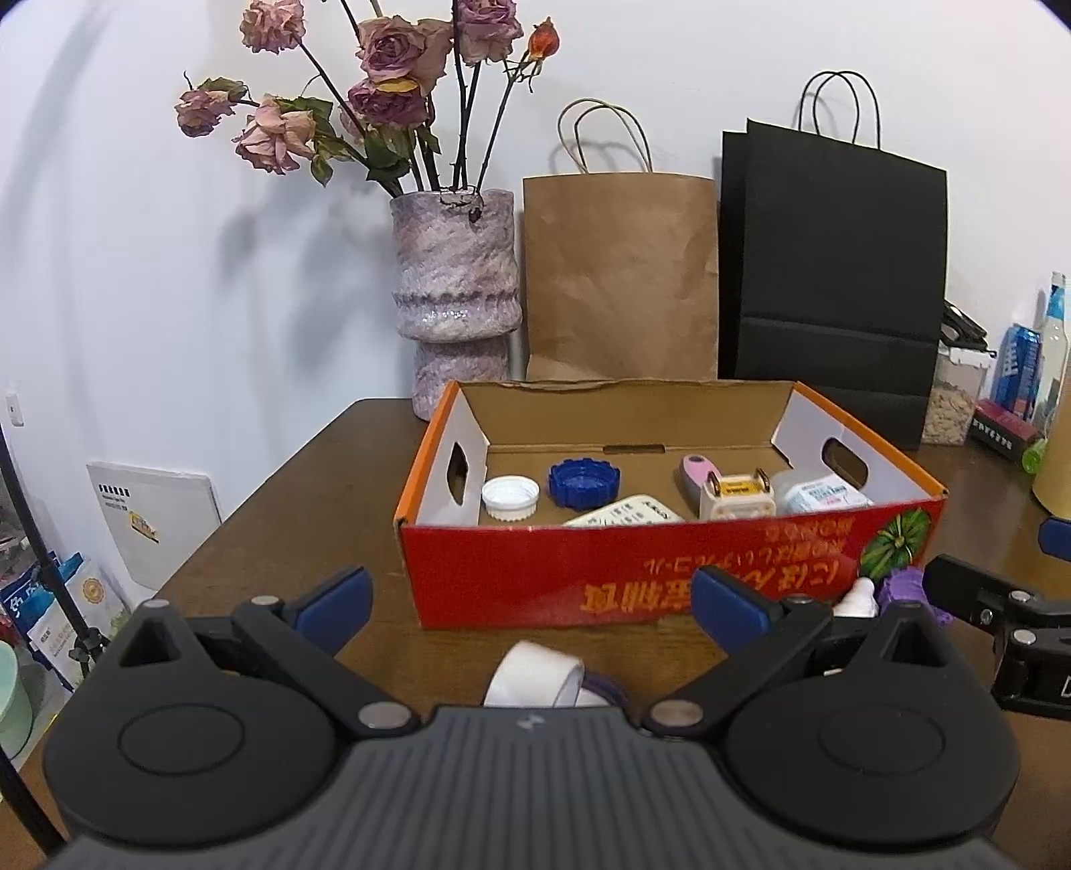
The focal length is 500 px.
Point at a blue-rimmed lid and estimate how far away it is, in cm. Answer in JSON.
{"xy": [582, 484], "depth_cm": 38.3}
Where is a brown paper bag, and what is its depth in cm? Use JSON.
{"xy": [619, 249], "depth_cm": 48.1}
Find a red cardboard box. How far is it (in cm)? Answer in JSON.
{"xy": [477, 569], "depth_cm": 23.8}
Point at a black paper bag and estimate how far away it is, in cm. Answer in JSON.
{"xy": [835, 233], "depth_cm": 40.1}
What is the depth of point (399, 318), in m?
0.48
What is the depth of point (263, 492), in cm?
39.8
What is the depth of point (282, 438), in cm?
69.7
